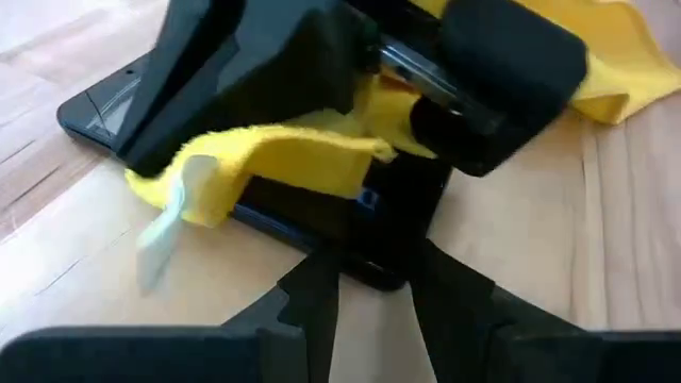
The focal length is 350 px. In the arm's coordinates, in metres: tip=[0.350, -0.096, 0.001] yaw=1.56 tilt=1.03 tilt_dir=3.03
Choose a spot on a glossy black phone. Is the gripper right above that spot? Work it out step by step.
Glossy black phone: at (351, 218)
Spot straight below the gripper: (373, 258)
Error right in the image ≈ -0.007 m
Error up in the image ≈ 0.016 m
Image right, in the arm's axes = (cos(yaw), sin(yaw)) = (cos(1.56), sin(1.56)) = (0.011, 1.000)
Image up, in the arm's axes = (-sin(yaw), cos(yaw)) = (-1.000, 0.011)
Move = error right × image right + error up × image up = -0.007 × (0.011, 1.000) + 0.016 × (-1.000, 0.011) = (-0.016, -0.007) m
Target = tip + move = (0.350, -0.096) + (-0.016, -0.007) = (0.334, -0.103) m
Distance to move = √((-0.016)² + (-0.007)²) = 0.017 m
Lined up (within 0.02 m)? 0.017 < 0.02, so yes
